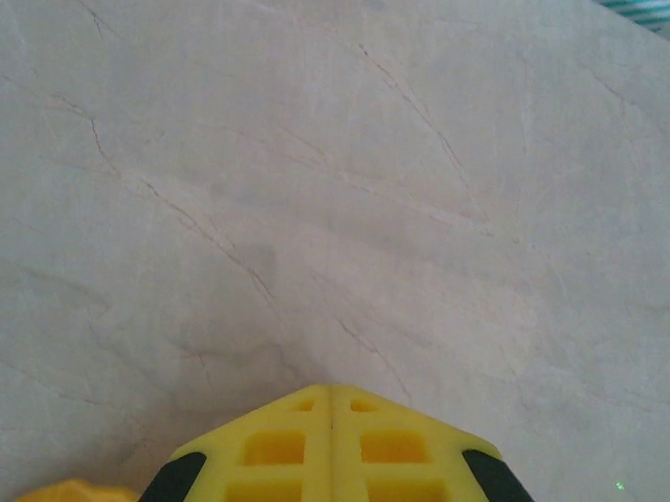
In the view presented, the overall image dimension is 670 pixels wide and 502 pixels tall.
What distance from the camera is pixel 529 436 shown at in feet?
0.661

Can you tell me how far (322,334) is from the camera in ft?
0.599

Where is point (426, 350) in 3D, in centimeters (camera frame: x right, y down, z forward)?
(4.6, 4.6, 19.2)

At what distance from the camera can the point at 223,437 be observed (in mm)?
68

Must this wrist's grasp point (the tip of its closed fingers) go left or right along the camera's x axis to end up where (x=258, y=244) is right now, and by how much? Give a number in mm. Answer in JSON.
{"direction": "left", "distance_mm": 31}

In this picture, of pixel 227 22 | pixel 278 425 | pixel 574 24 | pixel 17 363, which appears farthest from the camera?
pixel 574 24

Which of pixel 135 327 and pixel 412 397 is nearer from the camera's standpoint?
pixel 135 327

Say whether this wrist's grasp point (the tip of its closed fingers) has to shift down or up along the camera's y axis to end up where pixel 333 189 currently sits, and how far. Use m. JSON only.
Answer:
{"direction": "up", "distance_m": 0.063}

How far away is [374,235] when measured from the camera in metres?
0.189

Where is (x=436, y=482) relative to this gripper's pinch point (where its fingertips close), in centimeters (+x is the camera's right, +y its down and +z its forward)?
(1.4, -0.2, -3.5)

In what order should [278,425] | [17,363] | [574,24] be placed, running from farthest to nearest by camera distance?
[574,24] > [17,363] > [278,425]

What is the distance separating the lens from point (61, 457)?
15.9 cm

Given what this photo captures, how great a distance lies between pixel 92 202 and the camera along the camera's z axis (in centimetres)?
16.5

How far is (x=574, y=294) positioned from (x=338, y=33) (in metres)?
0.174

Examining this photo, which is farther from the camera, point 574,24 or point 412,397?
point 574,24

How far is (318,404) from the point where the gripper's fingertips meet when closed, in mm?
14

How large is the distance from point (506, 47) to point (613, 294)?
0.461 ft

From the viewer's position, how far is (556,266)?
208 millimetres

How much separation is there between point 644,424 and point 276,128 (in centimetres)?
24.2

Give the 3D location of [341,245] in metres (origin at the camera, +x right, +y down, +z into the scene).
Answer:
(0.006, -0.003, 0.186)

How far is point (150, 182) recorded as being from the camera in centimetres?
17.0

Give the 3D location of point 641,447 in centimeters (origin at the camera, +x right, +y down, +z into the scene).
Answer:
(16.5, 10.3, 21.5)

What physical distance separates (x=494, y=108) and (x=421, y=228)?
0.073m

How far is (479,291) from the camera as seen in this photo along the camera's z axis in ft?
0.653

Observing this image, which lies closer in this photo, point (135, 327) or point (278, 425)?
point (278, 425)

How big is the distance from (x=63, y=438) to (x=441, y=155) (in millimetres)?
202

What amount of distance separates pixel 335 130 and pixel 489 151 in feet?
0.257
